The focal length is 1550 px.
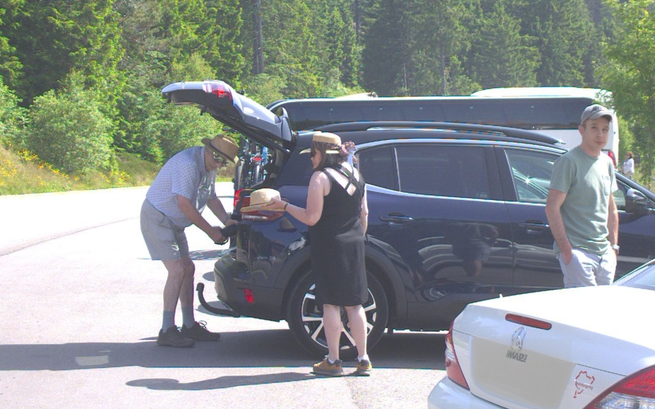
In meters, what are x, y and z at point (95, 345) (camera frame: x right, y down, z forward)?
(-1.75, 1.05, 11.64)

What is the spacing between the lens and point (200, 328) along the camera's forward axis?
1182 centimetres

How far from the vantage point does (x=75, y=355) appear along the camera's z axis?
11038 millimetres

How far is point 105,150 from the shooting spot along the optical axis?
2845 inches

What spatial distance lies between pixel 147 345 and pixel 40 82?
6844 cm

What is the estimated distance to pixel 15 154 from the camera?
6470 cm

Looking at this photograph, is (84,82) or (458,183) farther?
(84,82)

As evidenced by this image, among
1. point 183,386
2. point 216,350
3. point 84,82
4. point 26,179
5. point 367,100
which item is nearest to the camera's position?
point 183,386

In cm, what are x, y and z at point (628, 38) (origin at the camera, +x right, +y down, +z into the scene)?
(509, -280, 2632)

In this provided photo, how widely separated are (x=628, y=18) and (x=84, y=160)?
50.4 meters

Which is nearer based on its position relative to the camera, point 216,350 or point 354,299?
point 354,299

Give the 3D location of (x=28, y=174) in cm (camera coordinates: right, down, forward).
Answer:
(-1207, -120, 6224)

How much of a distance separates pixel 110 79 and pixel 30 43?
4.48 m

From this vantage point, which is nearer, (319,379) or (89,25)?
(319,379)

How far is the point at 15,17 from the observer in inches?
3015

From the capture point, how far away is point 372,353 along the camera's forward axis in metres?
10.1

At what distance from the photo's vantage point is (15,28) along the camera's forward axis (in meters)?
78.2

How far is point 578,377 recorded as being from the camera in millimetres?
5102

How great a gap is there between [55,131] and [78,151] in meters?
1.51

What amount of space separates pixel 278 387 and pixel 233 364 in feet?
3.26

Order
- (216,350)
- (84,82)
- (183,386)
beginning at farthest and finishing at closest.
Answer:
(84,82) → (216,350) → (183,386)

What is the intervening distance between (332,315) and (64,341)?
2.76m

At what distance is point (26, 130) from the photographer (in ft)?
236
